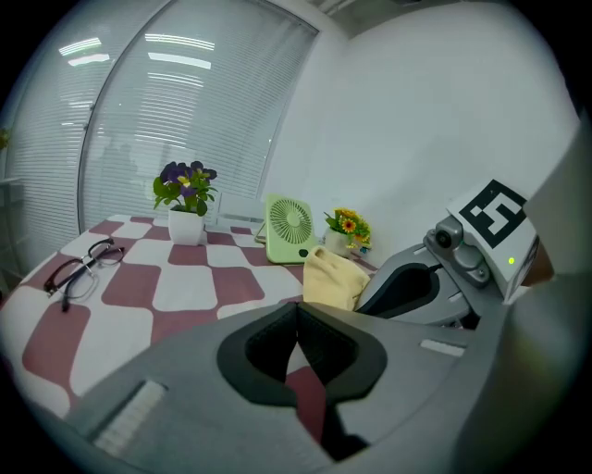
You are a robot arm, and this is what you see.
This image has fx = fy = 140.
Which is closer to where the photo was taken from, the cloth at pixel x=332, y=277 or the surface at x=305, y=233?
The closer one is the cloth at pixel x=332, y=277.

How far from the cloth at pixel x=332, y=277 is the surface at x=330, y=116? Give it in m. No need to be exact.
About 1.02 m, straight-line.

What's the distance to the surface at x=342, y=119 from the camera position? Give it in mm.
About 647 mm.

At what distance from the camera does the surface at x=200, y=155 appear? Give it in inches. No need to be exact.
The camera is 22 in from the surface at x=200, y=155.

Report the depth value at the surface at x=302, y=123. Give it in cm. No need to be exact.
73 cm from the camera.

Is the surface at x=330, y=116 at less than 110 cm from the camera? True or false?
True.

